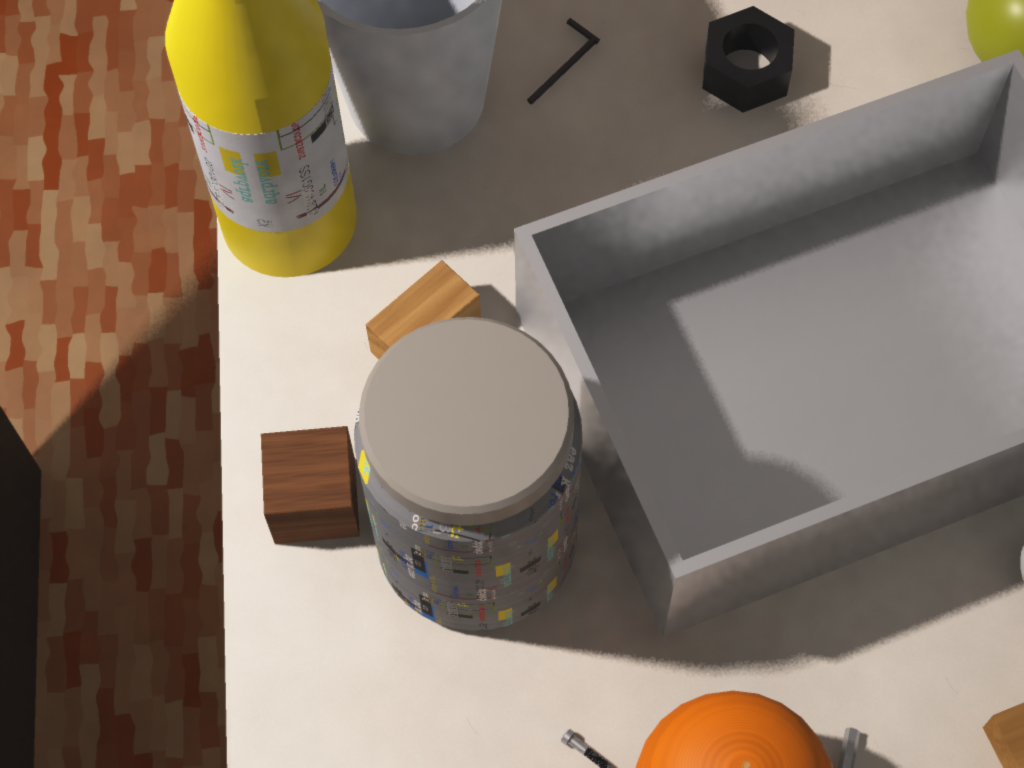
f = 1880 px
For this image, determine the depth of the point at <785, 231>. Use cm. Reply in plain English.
About 82.0 cm.
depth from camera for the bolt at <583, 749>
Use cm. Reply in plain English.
Looks like 72.3 cm.
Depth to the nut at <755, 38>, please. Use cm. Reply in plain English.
The nut at <755, 38> sits about 85.4 cm away.
